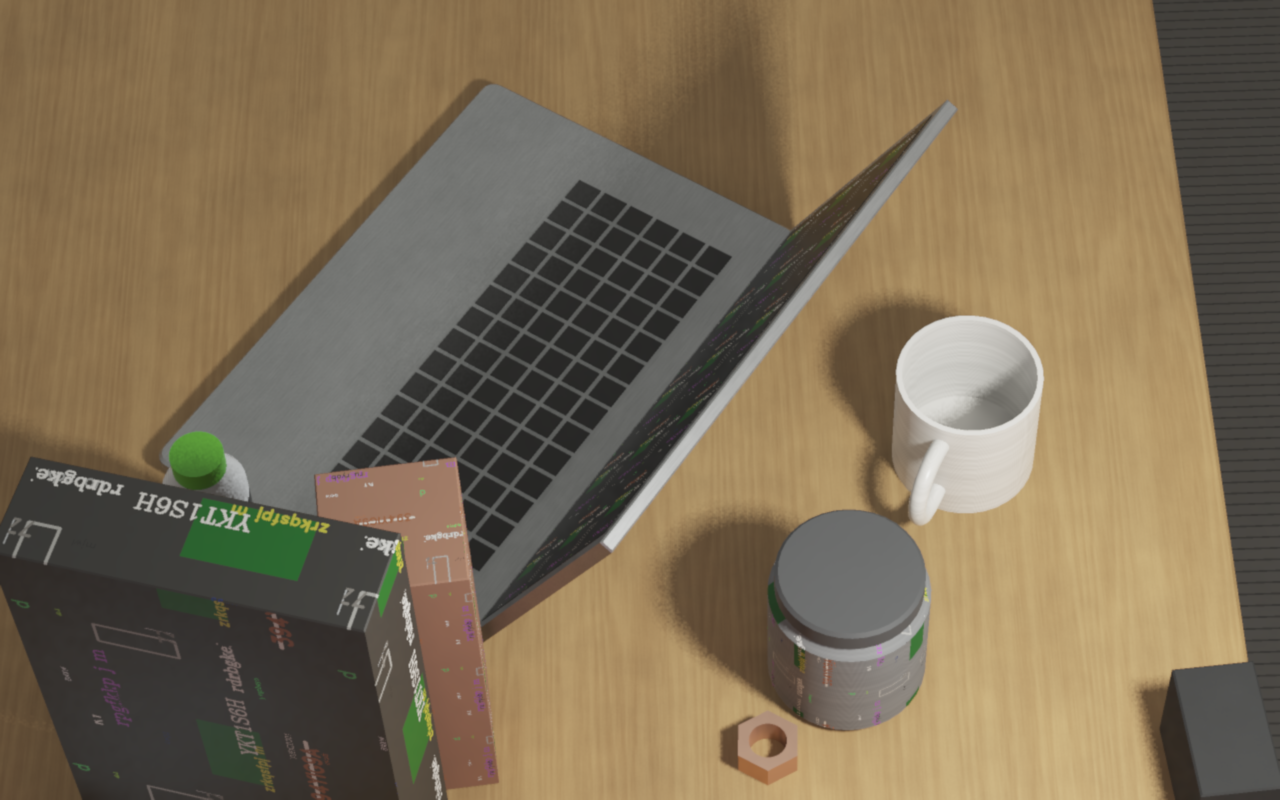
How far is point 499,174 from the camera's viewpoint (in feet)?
6.376

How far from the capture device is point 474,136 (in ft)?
6.435

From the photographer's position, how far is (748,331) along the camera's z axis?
1.703m

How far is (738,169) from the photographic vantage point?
6.414ft

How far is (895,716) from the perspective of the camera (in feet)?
5.683

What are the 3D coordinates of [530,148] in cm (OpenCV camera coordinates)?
(-6.8, -15.6, 195.4)

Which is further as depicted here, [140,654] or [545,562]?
[545,562]

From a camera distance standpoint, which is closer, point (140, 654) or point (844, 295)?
point (140, 654)

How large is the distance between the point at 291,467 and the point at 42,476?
345mm

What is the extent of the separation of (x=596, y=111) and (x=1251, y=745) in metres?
0.607

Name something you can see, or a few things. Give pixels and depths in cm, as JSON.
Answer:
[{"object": "jar", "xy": [848, 619], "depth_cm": 165.2}, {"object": "nut", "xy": [767, 730], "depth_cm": 171.9}]

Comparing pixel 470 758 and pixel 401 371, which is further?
pixel 401 371

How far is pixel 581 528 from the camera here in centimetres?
167.8

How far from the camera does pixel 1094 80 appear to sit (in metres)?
1.986

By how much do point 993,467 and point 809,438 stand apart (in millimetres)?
121

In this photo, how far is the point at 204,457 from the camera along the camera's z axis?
1.724m

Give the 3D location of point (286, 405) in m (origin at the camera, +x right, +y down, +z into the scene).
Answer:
(-0.207, 0.003, 1.850)

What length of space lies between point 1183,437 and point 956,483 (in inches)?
5.79
